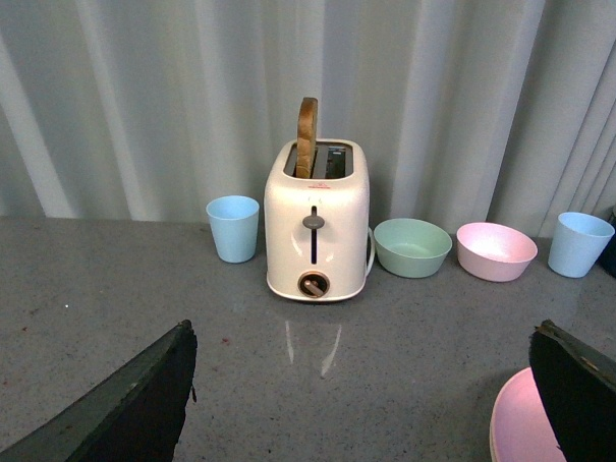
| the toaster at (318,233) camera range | 18.5 inches. |
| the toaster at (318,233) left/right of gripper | Left. |
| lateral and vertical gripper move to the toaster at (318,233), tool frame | 0.7 inches to the left / 5.8 inches down. |
